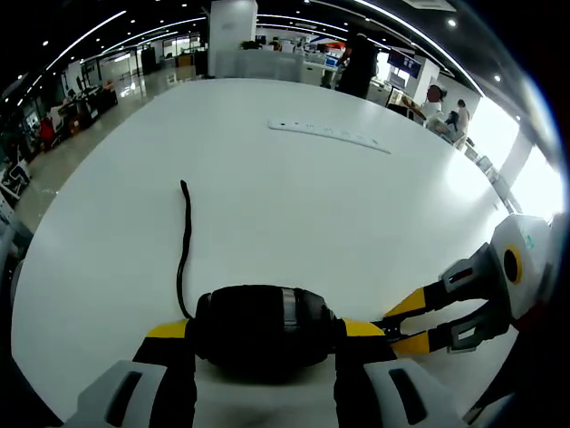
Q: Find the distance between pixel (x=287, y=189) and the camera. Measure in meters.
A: approximately 0.246m
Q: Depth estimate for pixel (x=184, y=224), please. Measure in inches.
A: approximately 7.8in
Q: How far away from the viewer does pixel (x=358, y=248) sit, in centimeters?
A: approximately 20.4cm
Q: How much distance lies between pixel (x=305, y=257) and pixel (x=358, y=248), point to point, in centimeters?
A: approximately 6.4cm
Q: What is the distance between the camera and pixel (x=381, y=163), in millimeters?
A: approximately 323mm
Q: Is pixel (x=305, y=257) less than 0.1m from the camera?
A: nope
